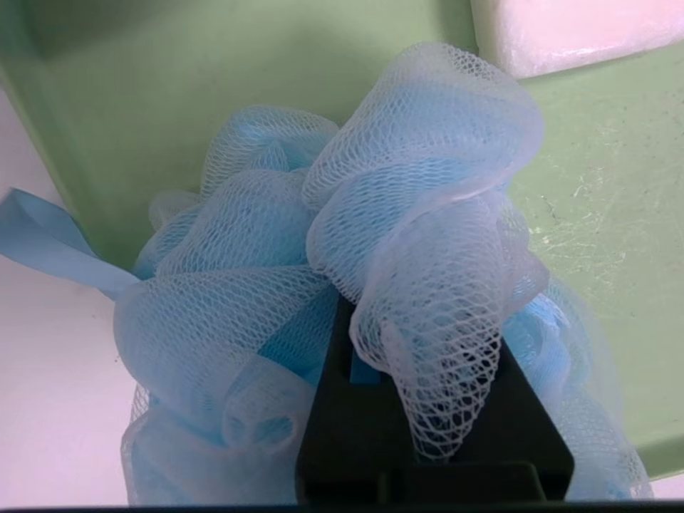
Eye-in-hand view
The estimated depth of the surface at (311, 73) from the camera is 15.5 centimeters.
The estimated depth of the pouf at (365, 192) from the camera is 12.4 centimeters.
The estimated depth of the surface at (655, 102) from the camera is 15.4 centimeters.
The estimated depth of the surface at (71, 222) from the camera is 17.0 centimeters.
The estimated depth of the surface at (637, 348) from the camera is 18.3 centimeters.
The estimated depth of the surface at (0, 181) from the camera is 17.1 centimeters.
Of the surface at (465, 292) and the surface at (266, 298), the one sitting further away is the surface at (266, 298).
